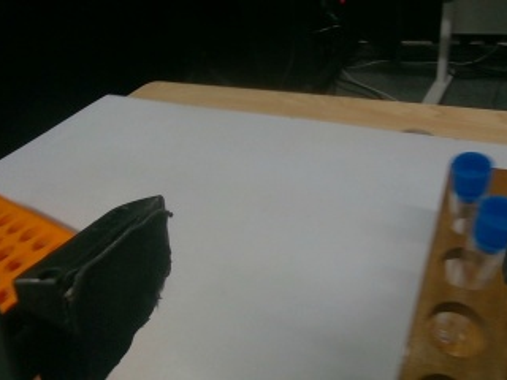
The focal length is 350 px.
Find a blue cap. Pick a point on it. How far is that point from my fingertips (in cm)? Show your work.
Where the fingertips would meet: pixel (327, 209), depth ≈ 11.2 cm
Blue cap: pixel (472, 163), depth ≈ 14.6 cm
Ahead = object depth − fingertip depth = 14.6 − 11.2 = 3.4 cm
Right of the fingertips ≈ 6.4 cm
Down from the fingertips ≈ -1.8 cm
Total distance = √(ahead² + right² + down²) = √(3.4² + 6.4² + (-1.8)²) = 7.5 cm
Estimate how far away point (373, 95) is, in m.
1.72
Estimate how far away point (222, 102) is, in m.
0.57
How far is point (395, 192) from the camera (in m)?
0.32
